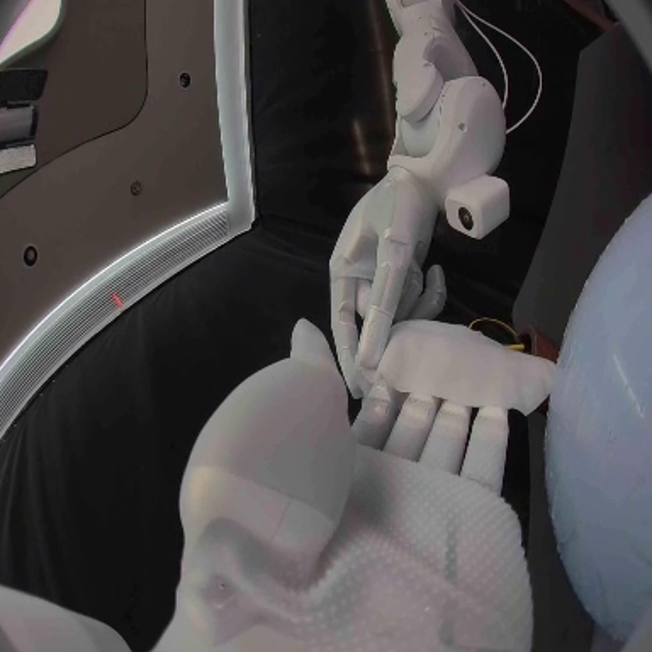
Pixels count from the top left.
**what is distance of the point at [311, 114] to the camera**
About 41.2 inches

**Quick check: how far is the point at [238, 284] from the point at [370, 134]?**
About 33.4 inches

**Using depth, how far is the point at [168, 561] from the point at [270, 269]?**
About 40.5 inches

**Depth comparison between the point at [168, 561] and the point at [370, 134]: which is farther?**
The point at [370, 134]

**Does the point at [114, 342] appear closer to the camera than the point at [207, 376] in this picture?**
No

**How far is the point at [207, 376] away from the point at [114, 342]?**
About 23.5 inches

